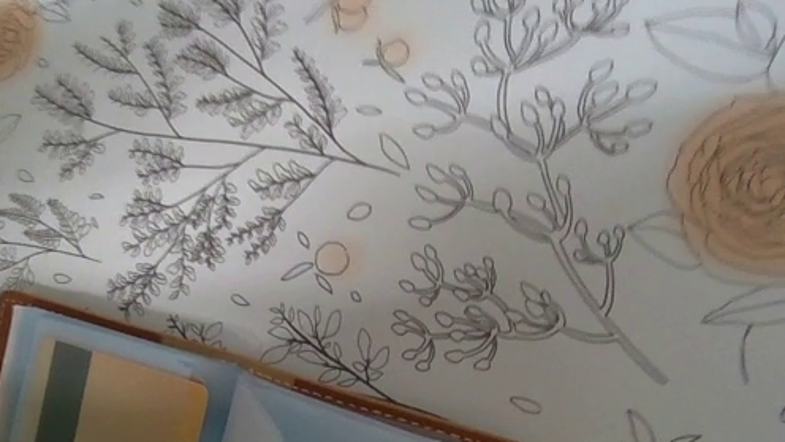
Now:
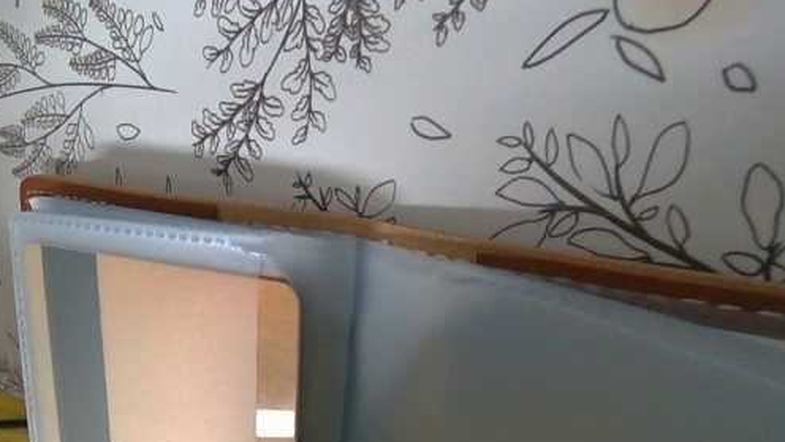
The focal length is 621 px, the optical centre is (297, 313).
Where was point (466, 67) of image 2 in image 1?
[257, 276]
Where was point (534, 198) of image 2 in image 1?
[283, 336]
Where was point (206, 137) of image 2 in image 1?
[116, 288]
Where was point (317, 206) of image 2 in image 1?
[180, 333]
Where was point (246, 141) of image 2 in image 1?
[142, 294]
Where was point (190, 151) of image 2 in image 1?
[104, 295]
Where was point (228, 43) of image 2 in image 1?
[138, 243]
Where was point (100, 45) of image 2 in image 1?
[50, 226]
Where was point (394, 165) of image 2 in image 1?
[221, 315]
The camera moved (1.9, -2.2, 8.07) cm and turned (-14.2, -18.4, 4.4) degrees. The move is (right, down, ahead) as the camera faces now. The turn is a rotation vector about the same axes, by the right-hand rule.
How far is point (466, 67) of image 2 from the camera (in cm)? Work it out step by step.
Match in image 1: (257, 276)
Lens distortion: small
Corrected for the turn = (257, 276) rotated by (14.2, 18.4, -4.4) degrees = (455, 106)
Shift in y = 106 − 67 = 39 px
Pixels from centre = 106 − 313 = -207 px
Depth = (focal length × move down − pixels from centre × move ahead) / shift = (621 × (-2.2) − (-207) × 8.07) / 39 = (-1366.2 − (-1670.49)) / 39 = 304.29 / 39 = 7.8 cm
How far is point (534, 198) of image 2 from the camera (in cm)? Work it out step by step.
Match in image 1: (283, 336)
Lens distortion: small
Corrected for the turn = (283, 336) rotated by (14.2, 18.4, -4.4) degrees = (487, 169)
Shift in x = 487 − 534 = -47 px
Pixels from centre = 487 − 297 = 190 px
Depth = (focal length × move right − pixels from centre × move ahead) / shift = (621 × 1.9 − 190 × 8.07) / (-47) = (1179.9 − 1533.3) / (-47) = -353.4 / (-47) = 7.5 cm
